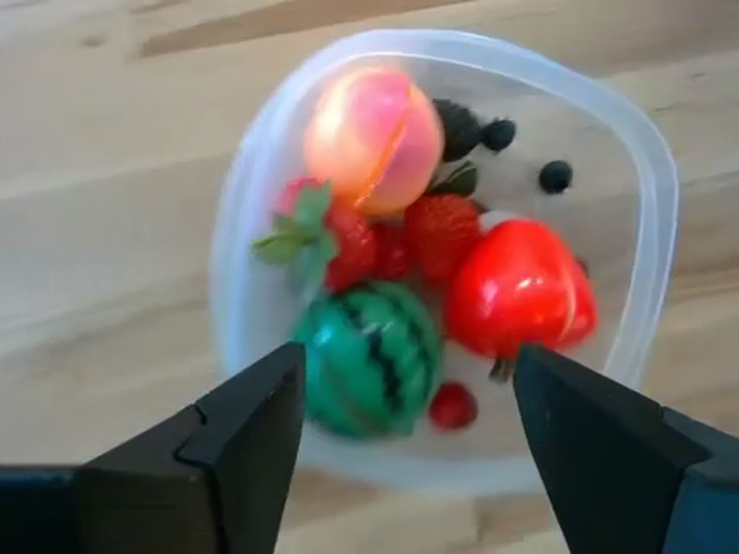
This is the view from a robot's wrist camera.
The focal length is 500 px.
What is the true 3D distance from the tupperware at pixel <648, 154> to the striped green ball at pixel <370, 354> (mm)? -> Looks like 178 mm.
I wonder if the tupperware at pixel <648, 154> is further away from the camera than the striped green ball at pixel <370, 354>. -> Yes.
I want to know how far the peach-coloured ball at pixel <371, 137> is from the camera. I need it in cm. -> 17.3 cm.
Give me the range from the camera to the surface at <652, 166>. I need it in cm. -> Approximately 24.6 cm.
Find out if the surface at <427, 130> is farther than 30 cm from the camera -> No.
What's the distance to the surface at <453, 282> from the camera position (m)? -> That's 0.203 m.
